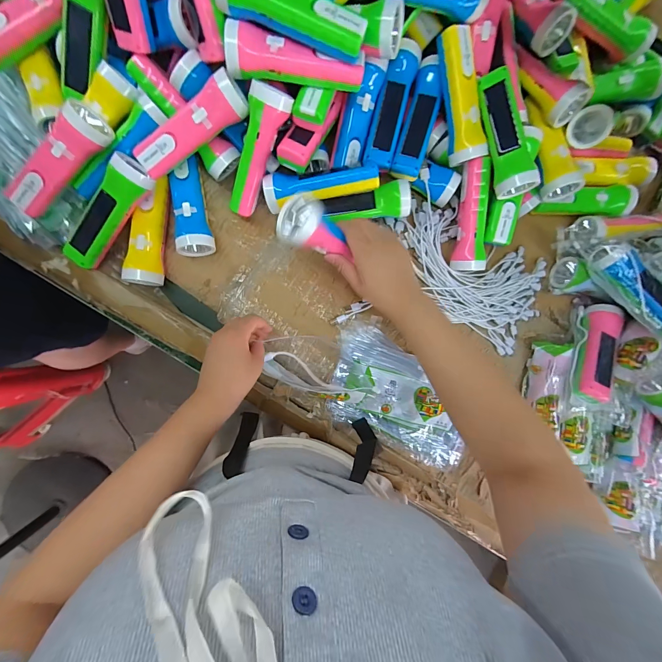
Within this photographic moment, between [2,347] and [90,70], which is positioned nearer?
[90,70]

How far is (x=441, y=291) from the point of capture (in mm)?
521

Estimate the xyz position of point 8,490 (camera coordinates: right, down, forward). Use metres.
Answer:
(-1.219, 0.603, 1.197)

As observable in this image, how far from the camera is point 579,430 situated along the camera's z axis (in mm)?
532

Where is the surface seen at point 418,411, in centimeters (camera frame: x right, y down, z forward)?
(14.5, 13.3, 52.3)

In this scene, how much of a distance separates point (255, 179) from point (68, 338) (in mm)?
526

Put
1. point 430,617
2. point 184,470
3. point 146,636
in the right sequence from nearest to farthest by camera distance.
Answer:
1. point 146,636
2. point 430,617
3. point 184,470

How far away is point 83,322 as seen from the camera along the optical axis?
64.2 cm

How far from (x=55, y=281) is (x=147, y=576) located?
0.49 meters

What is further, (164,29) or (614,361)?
(614,361)

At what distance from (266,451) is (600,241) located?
0.60m

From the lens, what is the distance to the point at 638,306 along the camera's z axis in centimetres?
47.6

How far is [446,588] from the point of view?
17.7 cm

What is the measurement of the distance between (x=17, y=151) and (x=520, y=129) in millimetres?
690

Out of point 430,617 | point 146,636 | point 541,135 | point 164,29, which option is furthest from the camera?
point 541,135

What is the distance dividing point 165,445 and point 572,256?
0.65 m

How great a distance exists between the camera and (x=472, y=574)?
190 millimetres

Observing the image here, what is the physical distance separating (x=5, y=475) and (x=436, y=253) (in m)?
1.72

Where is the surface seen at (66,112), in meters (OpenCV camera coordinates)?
(-0.312, -0.258, 0.374)

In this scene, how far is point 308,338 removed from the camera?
51.6cm

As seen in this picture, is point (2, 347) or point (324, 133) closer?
point (324, 133)

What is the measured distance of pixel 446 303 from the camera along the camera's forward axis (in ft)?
1.70

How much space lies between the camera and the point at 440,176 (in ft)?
1.59
